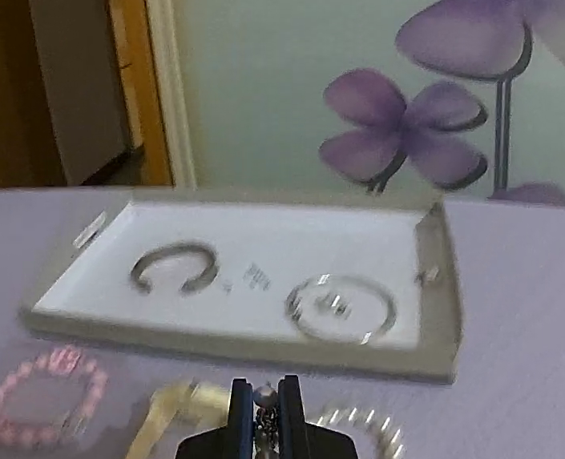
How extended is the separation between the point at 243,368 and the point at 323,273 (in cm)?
10.9

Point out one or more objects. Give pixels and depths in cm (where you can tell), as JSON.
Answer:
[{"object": "pink beads", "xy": [46, 402], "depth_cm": 26.4}, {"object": "small dangling charm", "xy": [267, 430]}]

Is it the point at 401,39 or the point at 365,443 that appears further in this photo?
the point at 401,39

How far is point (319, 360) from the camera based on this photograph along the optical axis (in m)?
0.274

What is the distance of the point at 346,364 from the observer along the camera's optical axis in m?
0.271

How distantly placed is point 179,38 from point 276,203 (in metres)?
0.472

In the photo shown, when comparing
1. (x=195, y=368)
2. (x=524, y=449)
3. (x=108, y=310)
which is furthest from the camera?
(x=108, y=310)

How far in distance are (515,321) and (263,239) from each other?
0.698 feet

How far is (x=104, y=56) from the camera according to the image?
240.4 cm

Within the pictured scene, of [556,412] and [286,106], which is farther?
[286,106]

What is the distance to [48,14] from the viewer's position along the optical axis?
1835 mm

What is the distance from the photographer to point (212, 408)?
0.225m

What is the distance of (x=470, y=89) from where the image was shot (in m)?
0.717

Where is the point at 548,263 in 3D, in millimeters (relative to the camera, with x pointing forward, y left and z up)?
(361, -217, -24)

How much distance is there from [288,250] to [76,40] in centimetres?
219.5

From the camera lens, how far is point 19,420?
0.251 m

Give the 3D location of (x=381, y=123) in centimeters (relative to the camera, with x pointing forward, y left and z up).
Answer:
(77.8, -15.9, 17.2)

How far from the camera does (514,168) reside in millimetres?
762
